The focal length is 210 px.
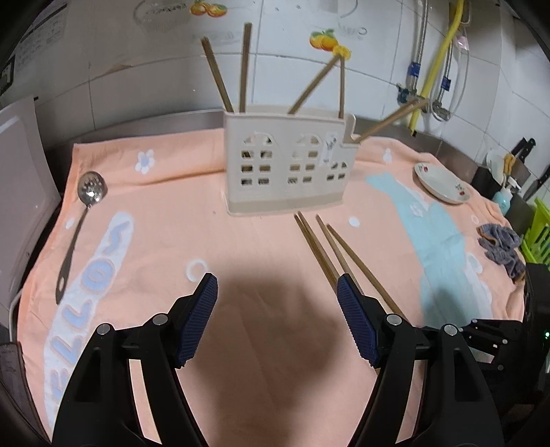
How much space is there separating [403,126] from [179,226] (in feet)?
1.964

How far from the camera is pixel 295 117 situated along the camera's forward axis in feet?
0.716

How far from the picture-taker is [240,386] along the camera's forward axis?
0.135m

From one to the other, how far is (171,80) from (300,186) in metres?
0.300

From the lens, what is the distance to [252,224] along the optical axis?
28.5 cm

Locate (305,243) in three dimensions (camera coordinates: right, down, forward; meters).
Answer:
(0.036, 0.027, 0.268)

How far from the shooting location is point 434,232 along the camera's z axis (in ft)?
1.049

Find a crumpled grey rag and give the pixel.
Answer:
(502,248)

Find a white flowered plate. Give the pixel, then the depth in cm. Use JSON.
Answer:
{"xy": [443, 184], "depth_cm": 46.5}

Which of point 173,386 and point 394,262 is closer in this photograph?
point 173,386

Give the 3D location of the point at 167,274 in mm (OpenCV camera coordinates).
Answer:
(-122, 59, 209)

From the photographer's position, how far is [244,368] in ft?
0.486

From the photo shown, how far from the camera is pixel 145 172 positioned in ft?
1.071

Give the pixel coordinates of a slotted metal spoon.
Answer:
[90, 187]

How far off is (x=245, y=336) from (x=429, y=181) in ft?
1.904

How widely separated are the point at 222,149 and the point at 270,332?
12.11 inches

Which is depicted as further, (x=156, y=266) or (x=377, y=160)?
(x=377, y=160)

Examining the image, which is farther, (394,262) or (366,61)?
(366,61)

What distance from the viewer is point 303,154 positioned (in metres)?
0.256

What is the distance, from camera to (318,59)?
1.065ft
